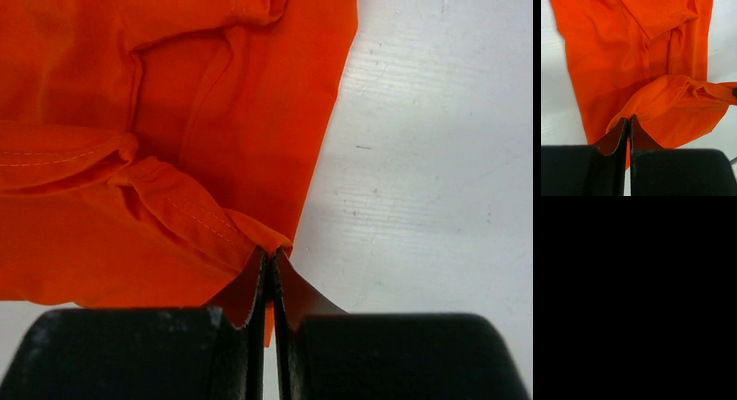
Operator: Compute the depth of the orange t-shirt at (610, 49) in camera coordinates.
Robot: 20.6 centimeters
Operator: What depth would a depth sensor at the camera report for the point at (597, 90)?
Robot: 21.4 centimeters
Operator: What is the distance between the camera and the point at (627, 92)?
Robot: 23.1 centimeters
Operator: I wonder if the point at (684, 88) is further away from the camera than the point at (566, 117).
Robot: no
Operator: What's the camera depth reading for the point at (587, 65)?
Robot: 20.1 centimeters
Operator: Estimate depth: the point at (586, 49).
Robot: 19.7 centimeters
